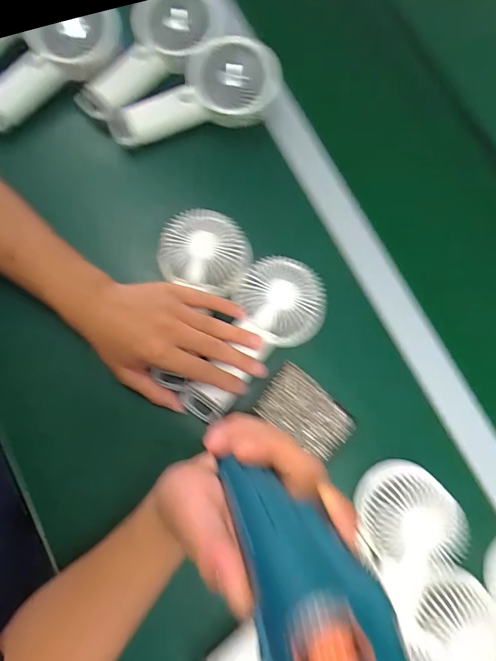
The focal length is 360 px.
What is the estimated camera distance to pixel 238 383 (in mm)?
340

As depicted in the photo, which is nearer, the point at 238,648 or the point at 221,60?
the point at 238,648

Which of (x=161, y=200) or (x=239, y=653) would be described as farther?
(x=161, y=200)

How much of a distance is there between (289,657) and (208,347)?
0.798 feet

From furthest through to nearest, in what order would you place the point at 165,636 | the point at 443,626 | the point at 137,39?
1. the point at 137,39
2. the point at 165,636
3. the point at 443,626

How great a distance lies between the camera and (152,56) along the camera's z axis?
0.393 m

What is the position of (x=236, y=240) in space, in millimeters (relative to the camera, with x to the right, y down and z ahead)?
(-12, -89, 360)

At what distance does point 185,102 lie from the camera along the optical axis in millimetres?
394

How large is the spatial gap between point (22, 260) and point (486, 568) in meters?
0.529

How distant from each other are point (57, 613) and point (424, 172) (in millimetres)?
566

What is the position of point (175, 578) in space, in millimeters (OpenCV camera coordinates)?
(-73, 250, 367)

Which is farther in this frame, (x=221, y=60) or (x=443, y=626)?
(x=221, y=60)

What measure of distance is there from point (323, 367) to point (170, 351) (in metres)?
0.233

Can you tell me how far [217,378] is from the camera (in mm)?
333

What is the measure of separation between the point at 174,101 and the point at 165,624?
535 mm

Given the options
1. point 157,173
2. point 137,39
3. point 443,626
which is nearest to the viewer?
point 443,626

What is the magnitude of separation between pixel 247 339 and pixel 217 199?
0.731ft

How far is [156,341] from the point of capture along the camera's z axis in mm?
317

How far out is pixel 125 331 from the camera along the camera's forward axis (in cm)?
32.1

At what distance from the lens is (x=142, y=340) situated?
316 millimetres

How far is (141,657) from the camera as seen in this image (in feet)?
1.102

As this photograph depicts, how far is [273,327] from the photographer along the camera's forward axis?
0.356m

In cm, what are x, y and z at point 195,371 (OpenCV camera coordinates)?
(-4.7, 3.6, 32.5)
